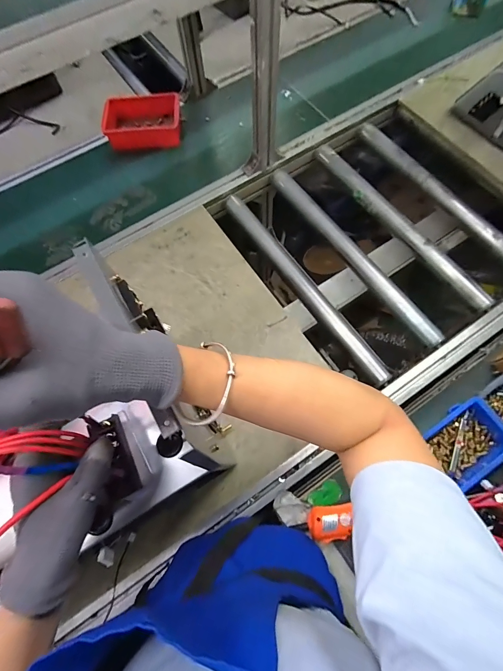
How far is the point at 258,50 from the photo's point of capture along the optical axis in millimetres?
604

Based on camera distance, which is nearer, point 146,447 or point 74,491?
point 74,491

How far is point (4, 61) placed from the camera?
1.435ft

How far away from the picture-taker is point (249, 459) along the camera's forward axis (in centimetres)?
60.0

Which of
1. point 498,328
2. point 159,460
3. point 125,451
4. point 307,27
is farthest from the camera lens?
point 307,27

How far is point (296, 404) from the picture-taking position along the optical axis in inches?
9.56

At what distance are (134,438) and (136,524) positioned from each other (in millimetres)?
286

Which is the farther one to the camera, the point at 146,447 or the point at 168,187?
the point at 168,187

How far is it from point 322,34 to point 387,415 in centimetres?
129.0

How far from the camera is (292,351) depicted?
2.214 feet

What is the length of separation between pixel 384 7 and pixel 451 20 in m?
0.214

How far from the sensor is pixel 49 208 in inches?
33.94

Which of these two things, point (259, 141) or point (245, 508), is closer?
point (245, 508)

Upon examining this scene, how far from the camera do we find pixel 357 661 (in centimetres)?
18.2

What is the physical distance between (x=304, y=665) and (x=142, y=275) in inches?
27.62

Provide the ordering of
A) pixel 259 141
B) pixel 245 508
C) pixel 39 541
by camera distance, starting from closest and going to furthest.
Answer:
pixel 39 541
pixel 245 508
pixel 259 141

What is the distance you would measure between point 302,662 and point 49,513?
0.677 ft

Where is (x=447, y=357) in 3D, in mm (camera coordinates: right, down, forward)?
(399, 44, 665)

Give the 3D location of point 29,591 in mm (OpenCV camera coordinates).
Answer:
(-169, 195, 249)

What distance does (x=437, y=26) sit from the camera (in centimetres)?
103.2

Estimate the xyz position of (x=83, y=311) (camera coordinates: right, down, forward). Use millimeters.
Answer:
(-97, -14, 188)

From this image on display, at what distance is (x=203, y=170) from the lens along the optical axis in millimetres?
862

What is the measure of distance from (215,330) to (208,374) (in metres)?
0.474
